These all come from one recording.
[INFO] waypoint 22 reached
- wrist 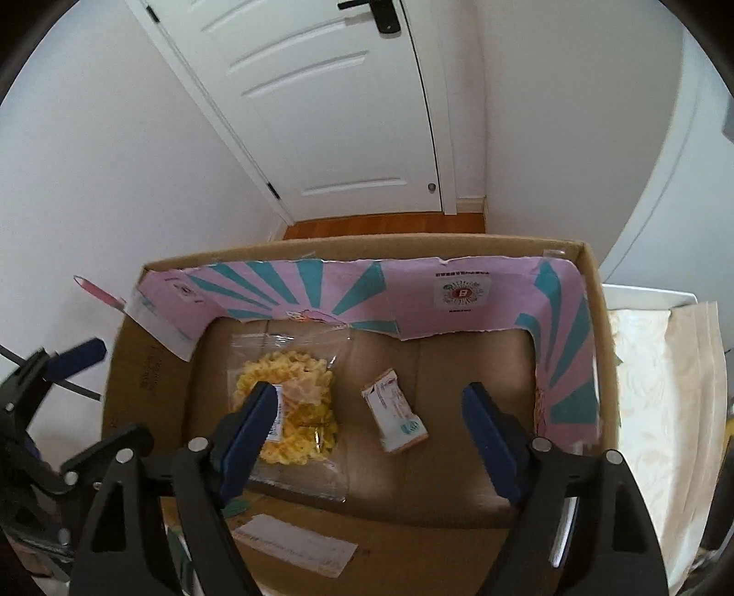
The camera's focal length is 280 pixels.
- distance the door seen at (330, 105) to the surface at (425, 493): 1.044 m
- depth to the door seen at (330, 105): 0.765 m
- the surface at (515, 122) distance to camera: 0.392 m
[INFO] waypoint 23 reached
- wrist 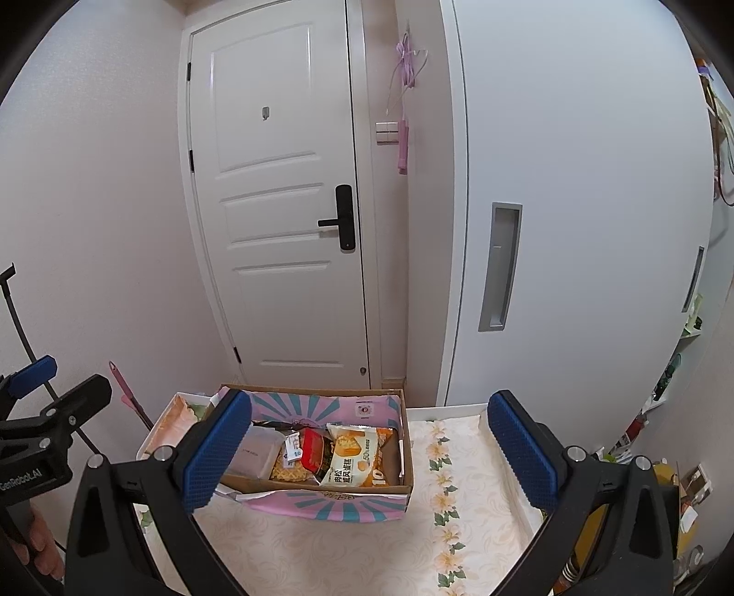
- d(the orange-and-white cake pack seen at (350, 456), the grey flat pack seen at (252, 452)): 0.153 m
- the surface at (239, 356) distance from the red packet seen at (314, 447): 1.303 m
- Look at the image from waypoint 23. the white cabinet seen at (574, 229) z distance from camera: 0.327 m
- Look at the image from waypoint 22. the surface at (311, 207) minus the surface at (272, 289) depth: 1.115 m
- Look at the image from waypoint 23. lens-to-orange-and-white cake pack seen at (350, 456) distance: 0.364 m
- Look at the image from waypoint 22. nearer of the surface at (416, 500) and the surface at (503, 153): the surface at (416, 500)
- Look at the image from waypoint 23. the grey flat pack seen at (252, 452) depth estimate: 0.367 m
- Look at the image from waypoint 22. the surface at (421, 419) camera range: 0.178 m
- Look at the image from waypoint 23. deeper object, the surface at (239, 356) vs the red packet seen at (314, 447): the surface at (239, 356)
